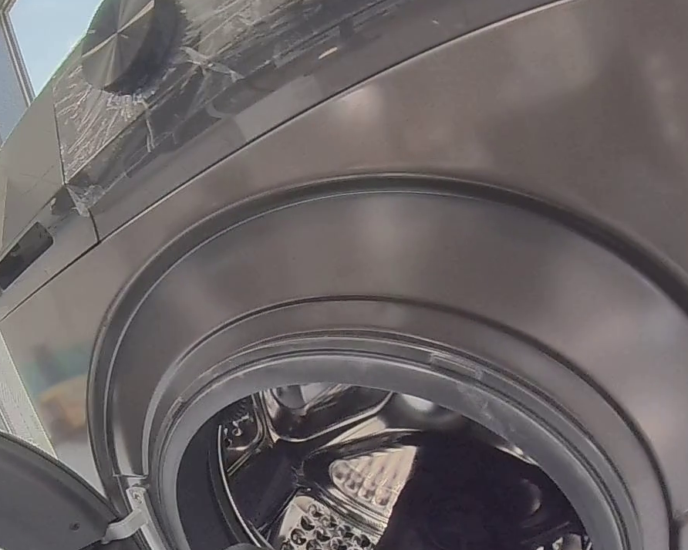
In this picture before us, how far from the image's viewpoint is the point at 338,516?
522 millimetres

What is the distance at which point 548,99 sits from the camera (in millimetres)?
134

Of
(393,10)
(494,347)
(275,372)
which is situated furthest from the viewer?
(275,372)

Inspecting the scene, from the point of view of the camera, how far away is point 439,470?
0.497m

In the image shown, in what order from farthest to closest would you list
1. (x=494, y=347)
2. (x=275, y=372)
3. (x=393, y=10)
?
(x=275, y=372)
(x=494, y=347)
(x=393, y=10)

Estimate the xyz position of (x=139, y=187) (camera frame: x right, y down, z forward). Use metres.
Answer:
(-0.102, -0.050, 0.191)

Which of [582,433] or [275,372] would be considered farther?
[275,372]

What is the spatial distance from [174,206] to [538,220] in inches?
6.21

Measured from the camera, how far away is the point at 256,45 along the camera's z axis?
15.3 centimetres

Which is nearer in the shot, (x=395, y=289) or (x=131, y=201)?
(x=395, y=289)

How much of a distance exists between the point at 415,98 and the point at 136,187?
5.50 inches

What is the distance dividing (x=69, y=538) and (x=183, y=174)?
287mm

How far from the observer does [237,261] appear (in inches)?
7.52

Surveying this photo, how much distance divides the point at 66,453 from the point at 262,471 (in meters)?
0.280

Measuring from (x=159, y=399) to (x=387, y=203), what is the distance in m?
0.187

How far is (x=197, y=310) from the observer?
0.679 ft

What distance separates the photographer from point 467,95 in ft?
0.465

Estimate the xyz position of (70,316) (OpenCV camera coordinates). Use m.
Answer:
(-0.190, 0.023, 0.238)

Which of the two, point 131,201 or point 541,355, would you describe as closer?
point 541,355

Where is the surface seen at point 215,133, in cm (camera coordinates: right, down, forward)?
(-5.3, -6.5, 17.2)

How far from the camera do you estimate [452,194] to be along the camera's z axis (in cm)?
15.2

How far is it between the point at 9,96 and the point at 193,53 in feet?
4.922

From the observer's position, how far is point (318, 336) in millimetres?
185
